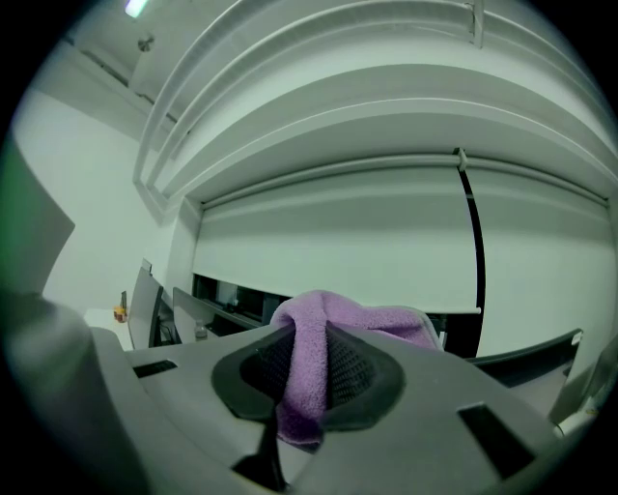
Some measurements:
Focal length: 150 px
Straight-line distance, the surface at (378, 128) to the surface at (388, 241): 43.0 cm.
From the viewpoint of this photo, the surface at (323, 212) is 64.3 cm away.
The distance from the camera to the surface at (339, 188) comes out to 63.5 cm.
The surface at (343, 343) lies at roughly 8.2 cm from the camera.
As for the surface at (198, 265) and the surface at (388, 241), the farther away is the surface at (198, 265).
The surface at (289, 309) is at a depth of 10.9 cm.
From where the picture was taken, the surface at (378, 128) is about 42.5 cm away.
